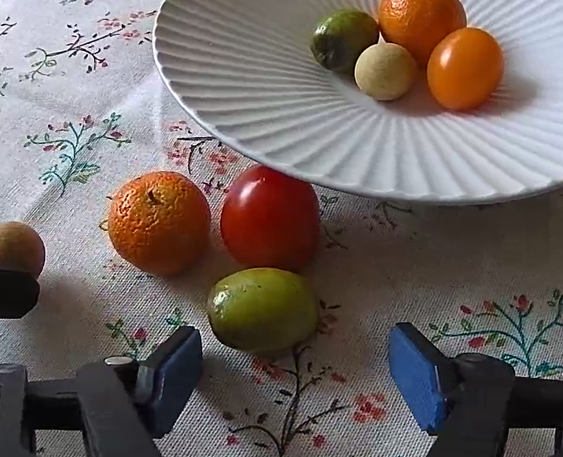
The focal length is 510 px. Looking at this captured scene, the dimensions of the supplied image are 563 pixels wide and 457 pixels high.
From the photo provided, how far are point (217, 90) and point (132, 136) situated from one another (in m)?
0.05

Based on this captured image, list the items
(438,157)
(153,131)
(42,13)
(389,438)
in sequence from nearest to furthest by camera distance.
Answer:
(389,438) < (438,157) < (153,131) < (42,13)

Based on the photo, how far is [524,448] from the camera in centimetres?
13.1

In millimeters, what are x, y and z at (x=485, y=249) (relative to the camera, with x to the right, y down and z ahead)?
(74, 8, 176)

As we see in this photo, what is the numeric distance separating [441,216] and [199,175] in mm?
96

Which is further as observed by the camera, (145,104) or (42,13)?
(42,13)

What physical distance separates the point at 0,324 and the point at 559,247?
214 mm

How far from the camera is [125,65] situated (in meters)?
0.24

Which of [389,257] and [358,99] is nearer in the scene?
[389,257]

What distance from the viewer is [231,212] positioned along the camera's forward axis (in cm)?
16.3

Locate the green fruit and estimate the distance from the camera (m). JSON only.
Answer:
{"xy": [263, 309], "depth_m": 0.149}

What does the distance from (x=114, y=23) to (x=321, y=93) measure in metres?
0.14

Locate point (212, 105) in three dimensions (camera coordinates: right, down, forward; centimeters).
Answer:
(-2.4, -4.2, 17.3)

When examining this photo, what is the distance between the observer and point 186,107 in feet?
0.54

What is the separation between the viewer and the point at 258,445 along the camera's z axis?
0.479 feet

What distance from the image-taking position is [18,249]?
15.9cm

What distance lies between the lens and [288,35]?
229 millimetres

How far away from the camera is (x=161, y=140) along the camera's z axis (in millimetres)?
211
